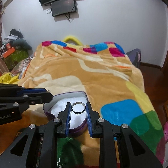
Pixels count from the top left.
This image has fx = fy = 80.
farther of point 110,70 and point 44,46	point 44,46
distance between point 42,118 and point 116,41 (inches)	56
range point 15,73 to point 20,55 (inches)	30
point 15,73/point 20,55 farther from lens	point 20,55
